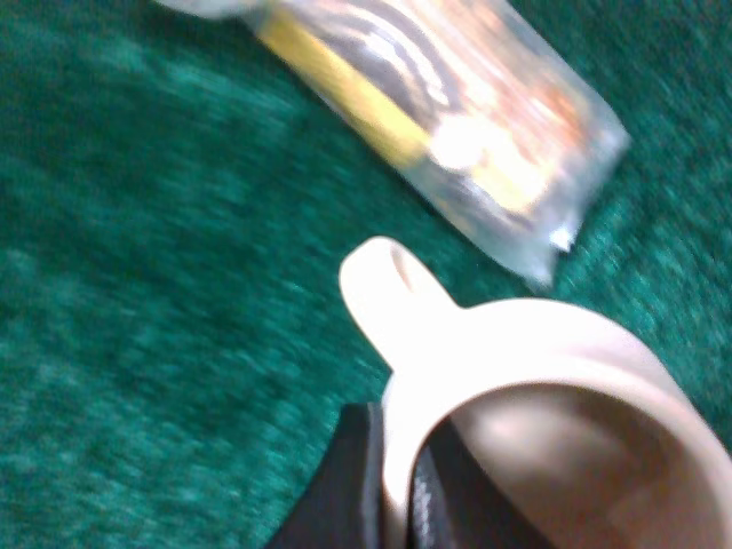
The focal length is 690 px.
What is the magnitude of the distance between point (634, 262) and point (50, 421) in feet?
0.55

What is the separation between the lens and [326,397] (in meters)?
0.20

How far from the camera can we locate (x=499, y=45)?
15.3 cm

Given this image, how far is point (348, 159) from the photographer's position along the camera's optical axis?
0.600 feet

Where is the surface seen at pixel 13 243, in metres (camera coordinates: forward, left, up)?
(0.179, 0.091, 0.008)

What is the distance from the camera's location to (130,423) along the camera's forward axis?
7.58 inches

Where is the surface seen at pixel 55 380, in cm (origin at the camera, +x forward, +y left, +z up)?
(18.8, 8.4, -2.8)

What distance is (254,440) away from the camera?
0.20 metres

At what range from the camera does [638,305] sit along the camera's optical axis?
20.0 centimetres

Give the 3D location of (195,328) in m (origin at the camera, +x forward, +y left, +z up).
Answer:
(0.189, 0.047, -0.014)

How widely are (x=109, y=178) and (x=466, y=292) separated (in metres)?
0.10

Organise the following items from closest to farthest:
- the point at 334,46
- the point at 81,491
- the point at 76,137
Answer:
the point at 334,46 → the point at 76,137 → the point at 81,491

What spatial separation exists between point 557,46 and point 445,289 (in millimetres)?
70

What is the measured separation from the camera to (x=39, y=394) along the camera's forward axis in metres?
0.19

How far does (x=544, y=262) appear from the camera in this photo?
17.6 centimetres

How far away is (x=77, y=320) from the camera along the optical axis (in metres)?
0.18

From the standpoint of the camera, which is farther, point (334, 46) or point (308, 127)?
point (308, 127)

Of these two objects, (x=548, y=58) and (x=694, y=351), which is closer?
(x=548, y=58)

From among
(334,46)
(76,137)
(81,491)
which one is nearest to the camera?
(334,46)

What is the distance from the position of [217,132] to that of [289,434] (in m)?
0.09

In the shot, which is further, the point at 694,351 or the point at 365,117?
the point at 694,351

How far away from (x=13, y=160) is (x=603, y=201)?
0.505ft

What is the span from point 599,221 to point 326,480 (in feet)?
0.44
